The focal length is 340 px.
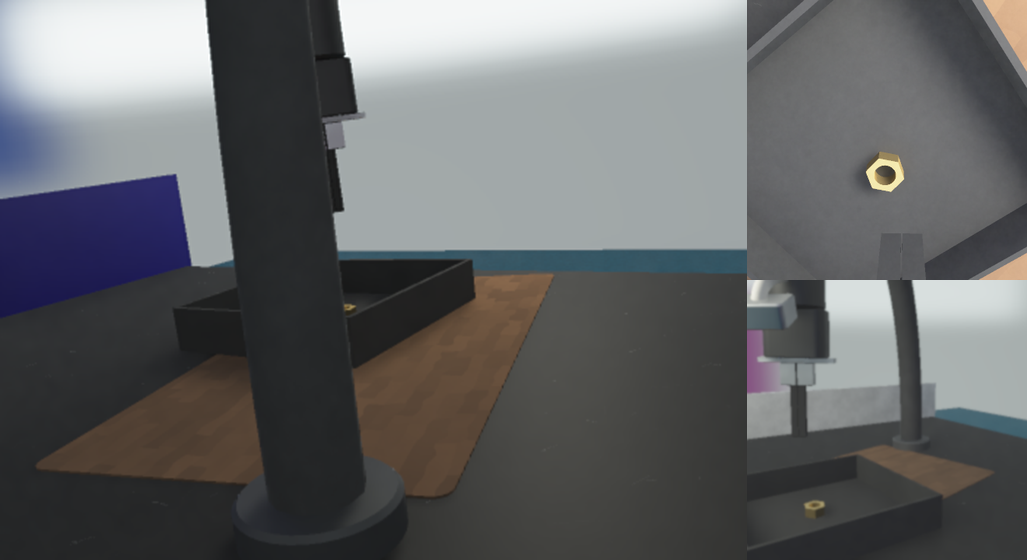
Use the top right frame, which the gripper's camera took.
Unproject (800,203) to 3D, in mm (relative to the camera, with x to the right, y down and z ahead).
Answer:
(-72, 52, 286)

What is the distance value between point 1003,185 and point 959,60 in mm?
109

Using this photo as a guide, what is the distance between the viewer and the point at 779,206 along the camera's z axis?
0.288 m

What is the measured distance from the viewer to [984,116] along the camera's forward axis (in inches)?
10.04

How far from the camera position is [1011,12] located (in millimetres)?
231

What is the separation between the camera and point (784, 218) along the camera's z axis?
0.292 m

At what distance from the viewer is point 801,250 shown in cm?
30.4

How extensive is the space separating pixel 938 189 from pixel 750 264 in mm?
156

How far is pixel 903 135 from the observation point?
262 millimetres

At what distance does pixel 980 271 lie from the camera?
0.841 feet

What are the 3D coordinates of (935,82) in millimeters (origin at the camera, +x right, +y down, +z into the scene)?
(35, -42, 247)

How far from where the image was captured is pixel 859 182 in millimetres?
278

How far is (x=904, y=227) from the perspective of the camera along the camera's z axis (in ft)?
0.960

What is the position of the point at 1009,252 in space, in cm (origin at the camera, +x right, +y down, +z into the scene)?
(9.1, 8.4, 25.2)
